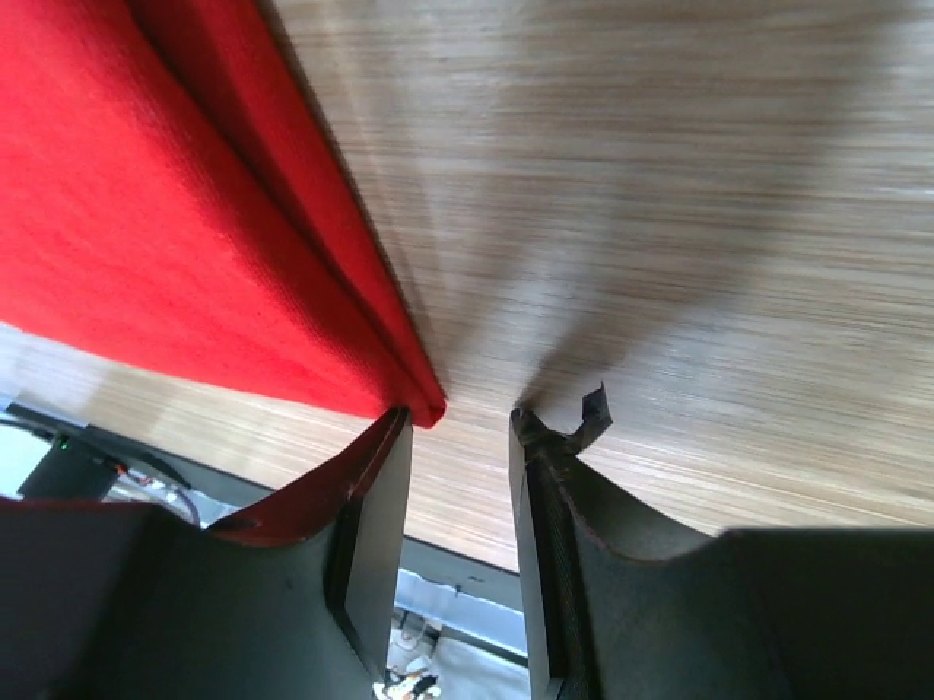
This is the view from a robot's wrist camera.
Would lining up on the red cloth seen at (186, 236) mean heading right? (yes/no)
no
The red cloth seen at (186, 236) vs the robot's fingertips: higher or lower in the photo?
higher
